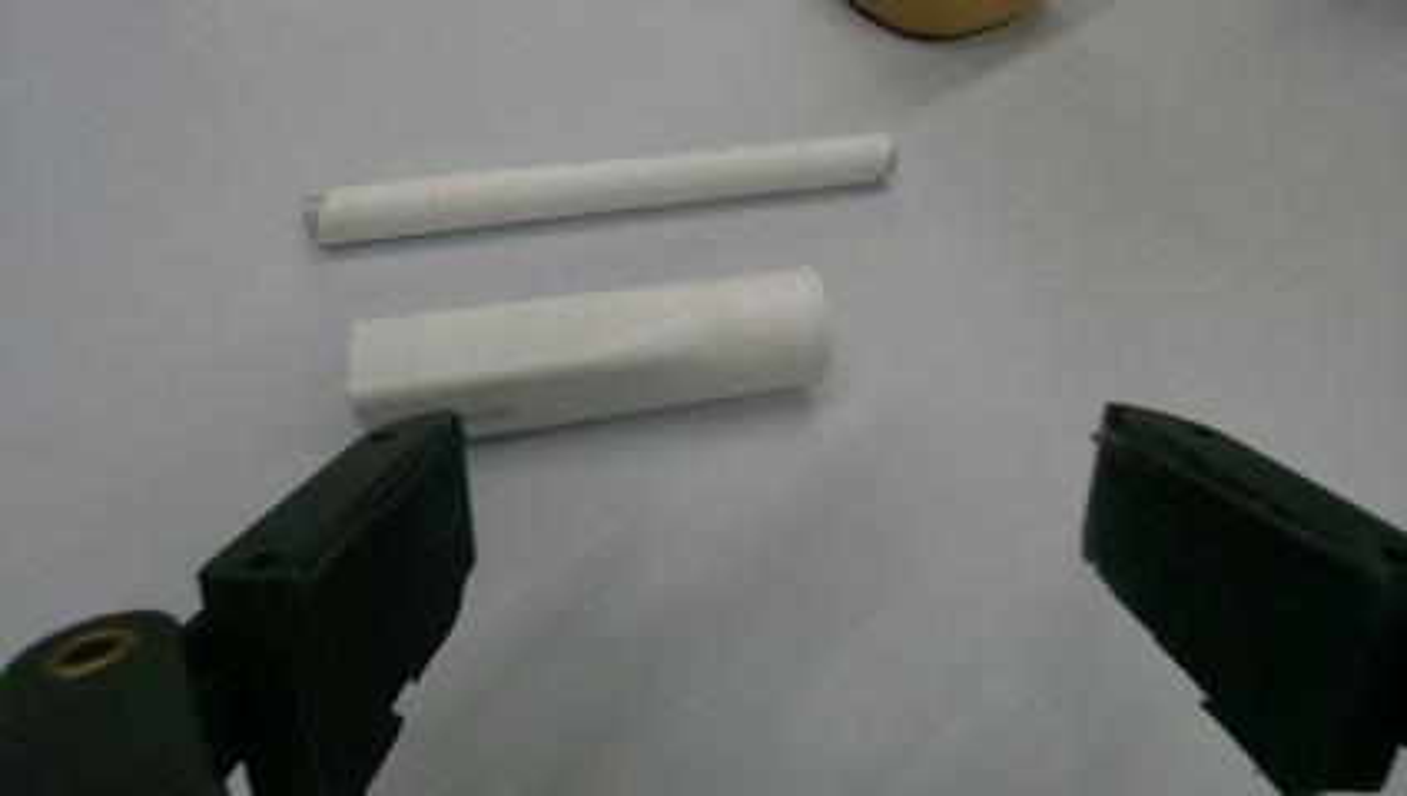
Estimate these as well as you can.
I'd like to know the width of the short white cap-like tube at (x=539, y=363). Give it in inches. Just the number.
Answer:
0.9
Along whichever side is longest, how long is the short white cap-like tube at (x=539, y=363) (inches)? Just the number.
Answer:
3.4
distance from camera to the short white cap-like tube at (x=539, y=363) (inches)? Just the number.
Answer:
5.0
